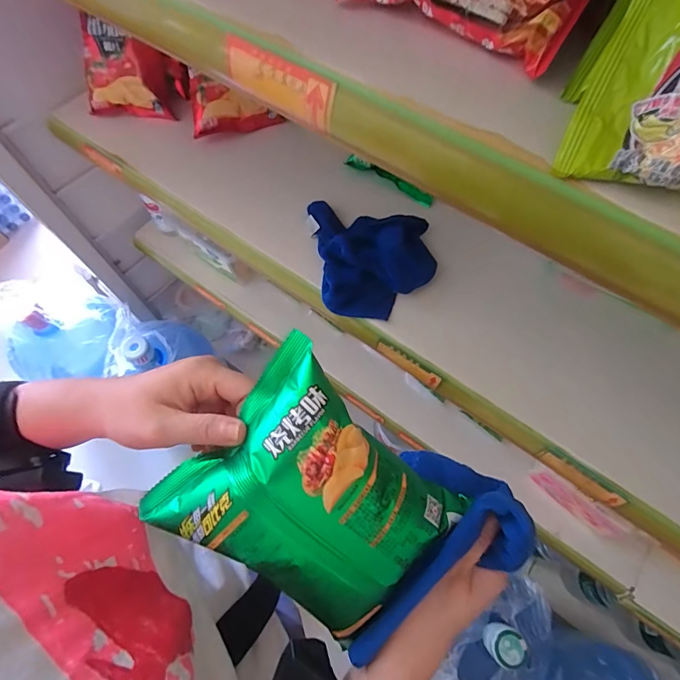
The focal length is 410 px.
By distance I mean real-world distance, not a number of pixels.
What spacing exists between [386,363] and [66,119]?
2.142 feet

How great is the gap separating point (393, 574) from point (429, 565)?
0.080 ft

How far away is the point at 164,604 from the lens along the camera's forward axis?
0.242m

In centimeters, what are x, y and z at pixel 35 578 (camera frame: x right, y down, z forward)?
(-14.6, 11.4, 19.5)

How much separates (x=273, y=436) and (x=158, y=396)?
79mm

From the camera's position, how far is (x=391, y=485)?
0.779 feet

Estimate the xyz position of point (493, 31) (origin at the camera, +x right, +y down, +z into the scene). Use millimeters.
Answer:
(94, -190, 252)

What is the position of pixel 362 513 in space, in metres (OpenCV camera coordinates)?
(0.012, 0.095, 0.223)

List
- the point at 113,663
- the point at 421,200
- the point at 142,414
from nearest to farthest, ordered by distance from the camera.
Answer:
the point at 113,663
the point at 142,414
the point at 421,200

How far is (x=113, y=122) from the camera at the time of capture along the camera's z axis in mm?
623

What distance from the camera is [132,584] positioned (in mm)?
237

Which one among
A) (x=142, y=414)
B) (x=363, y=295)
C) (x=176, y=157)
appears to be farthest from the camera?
(x=176, y=157)

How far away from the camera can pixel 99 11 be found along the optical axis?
0.333 m

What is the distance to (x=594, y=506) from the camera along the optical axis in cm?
59.5

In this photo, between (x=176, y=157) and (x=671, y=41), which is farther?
(x=176, y=157)

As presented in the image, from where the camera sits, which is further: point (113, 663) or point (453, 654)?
point (453, 654)

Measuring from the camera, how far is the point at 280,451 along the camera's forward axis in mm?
220

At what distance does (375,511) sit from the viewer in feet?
0.746

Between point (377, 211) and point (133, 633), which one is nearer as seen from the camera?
point (133, 633)

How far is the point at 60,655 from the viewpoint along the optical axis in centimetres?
17.7

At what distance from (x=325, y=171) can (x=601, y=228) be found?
457mm

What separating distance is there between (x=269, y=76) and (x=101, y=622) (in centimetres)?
34.0

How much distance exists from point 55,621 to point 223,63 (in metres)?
0.357
